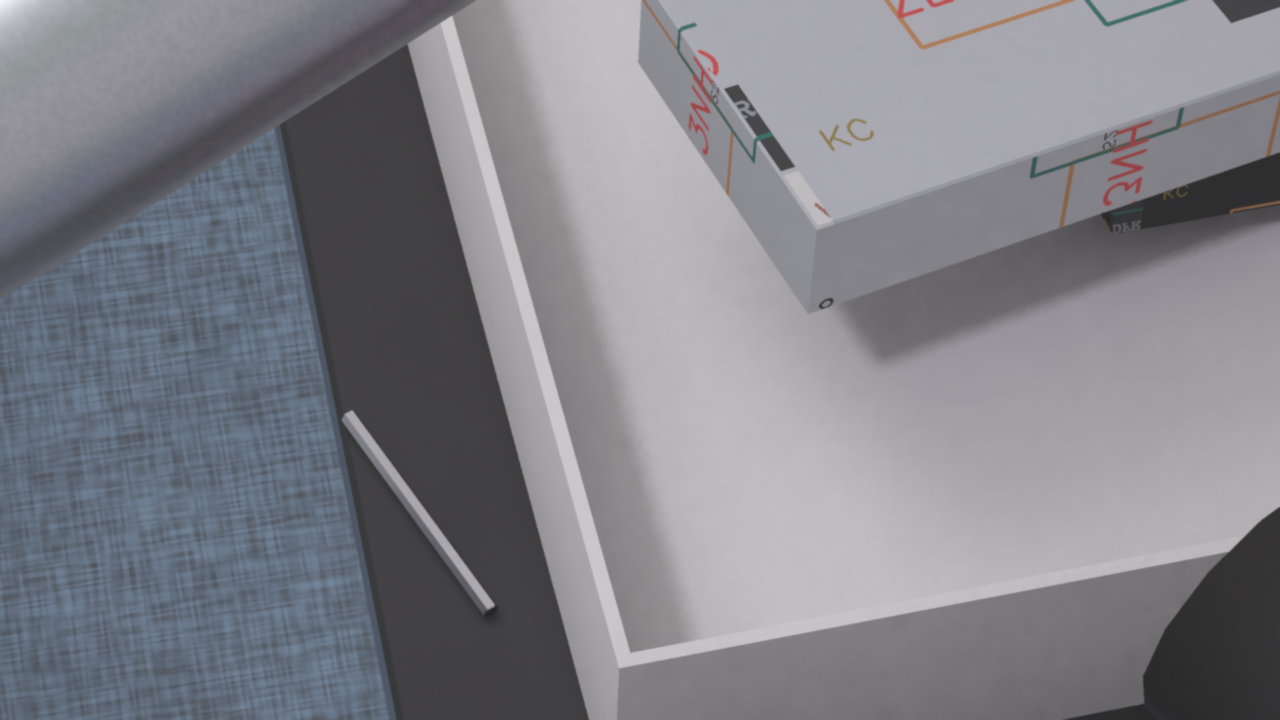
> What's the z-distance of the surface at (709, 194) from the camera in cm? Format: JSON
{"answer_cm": 119.1}
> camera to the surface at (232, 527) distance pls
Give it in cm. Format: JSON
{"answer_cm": 207.7}
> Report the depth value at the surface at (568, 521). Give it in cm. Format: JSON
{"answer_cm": 105.0}
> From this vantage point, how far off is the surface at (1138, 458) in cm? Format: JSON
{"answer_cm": 113.6}
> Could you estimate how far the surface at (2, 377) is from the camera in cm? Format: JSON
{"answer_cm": 213.2}
